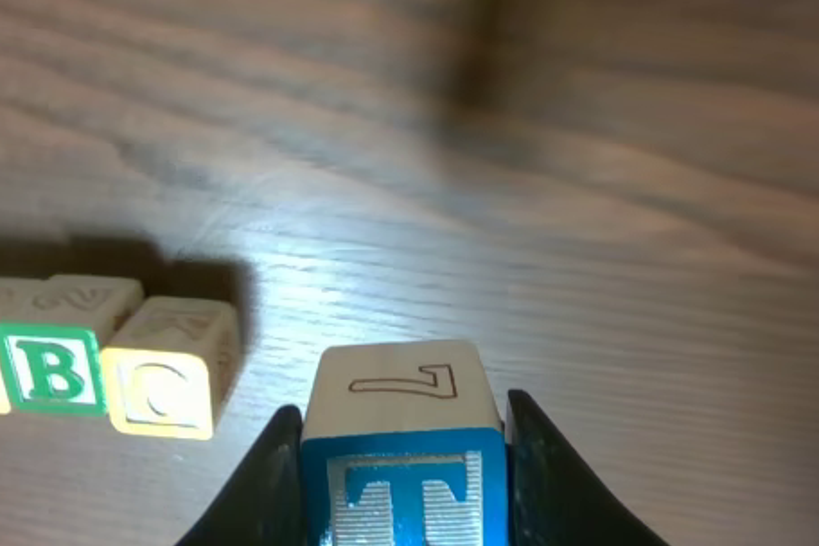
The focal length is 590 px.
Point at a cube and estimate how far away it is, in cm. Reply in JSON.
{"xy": [403, 437], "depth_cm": 8.2}
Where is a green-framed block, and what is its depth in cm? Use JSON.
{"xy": [47, 352], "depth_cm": 16.3}
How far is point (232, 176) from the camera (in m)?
0.17
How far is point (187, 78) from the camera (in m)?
0.16
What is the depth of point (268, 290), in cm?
18.6
